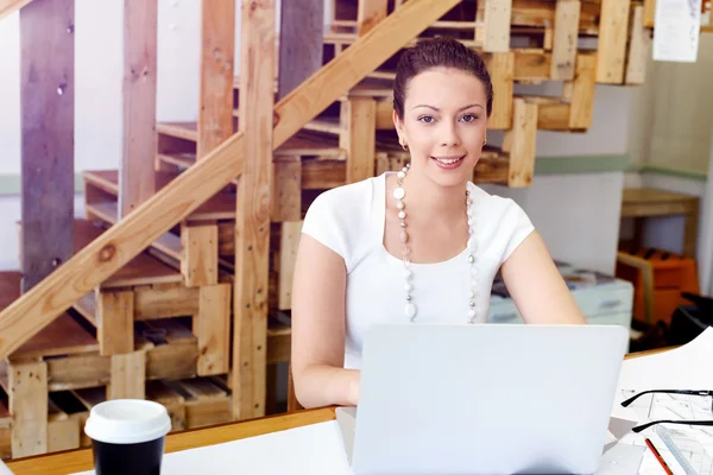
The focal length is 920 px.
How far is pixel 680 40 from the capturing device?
10.9ft

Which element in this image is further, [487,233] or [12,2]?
[12,2]

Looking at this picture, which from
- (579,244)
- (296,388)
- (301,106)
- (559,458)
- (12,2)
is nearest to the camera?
(559,458)

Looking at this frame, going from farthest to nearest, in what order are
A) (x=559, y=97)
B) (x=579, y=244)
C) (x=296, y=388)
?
(x=579, y=244)
(x=559, y=97)
(x=296, y=388)

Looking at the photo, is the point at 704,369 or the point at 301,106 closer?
the point at 704,369

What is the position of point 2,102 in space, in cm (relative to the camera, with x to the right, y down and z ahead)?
(-119, -45, 310)

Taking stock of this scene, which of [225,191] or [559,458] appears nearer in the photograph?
[559,458]

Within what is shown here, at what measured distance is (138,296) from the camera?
2.78 meters

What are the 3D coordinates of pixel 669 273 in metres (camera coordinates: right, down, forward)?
(1.61, 0.19, 4.76)

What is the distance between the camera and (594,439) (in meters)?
1.16

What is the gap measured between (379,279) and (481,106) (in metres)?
0.40

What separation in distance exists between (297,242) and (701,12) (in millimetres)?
1821

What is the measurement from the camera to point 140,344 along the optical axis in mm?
2814

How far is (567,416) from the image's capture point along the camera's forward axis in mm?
1132

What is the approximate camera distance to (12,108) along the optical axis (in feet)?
10.3

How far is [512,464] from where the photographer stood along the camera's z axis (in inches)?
45.3

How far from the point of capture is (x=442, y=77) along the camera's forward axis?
1.78m

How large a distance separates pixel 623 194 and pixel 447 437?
4.17 metres

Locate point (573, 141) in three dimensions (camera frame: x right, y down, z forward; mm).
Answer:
(950, -419, 4047)

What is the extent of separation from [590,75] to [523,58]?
0.97 ft

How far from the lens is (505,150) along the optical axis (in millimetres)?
3225

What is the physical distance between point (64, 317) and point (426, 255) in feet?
5.13

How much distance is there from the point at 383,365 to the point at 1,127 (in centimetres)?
245
